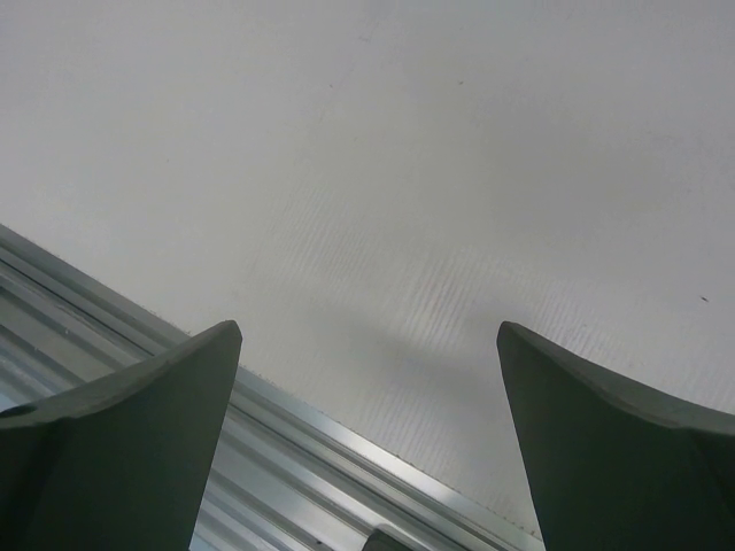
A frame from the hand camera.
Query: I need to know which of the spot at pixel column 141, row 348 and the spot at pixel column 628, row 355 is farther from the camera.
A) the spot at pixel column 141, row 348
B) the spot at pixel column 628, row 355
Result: A
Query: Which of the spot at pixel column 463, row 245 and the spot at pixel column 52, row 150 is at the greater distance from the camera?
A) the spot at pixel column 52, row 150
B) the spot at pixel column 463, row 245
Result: A
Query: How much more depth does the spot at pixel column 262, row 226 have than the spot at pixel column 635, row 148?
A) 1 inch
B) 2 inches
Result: B
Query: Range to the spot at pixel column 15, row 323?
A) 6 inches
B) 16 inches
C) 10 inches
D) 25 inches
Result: B
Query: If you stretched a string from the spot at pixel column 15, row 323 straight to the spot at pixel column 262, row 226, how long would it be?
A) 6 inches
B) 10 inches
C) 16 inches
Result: B
